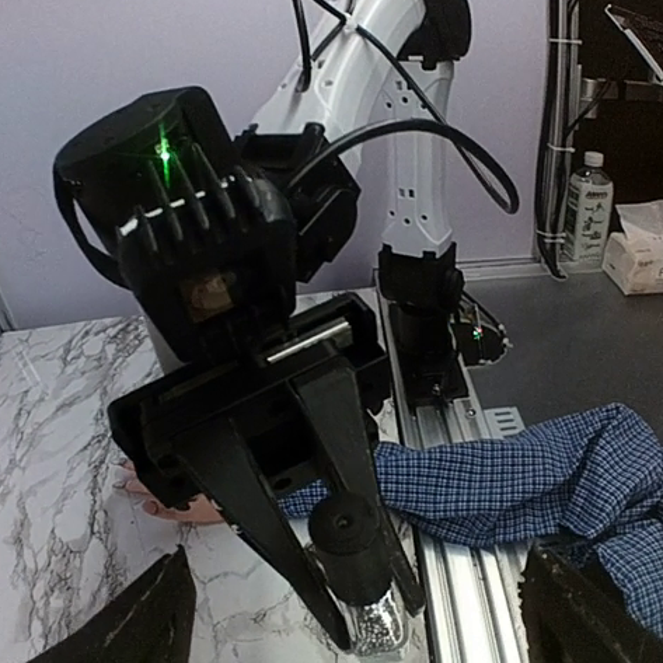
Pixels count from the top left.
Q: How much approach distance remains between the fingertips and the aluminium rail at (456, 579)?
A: It's 0.167m.
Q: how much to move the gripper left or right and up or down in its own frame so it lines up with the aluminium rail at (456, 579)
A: It's 0.082m to the right and 0.233m down.
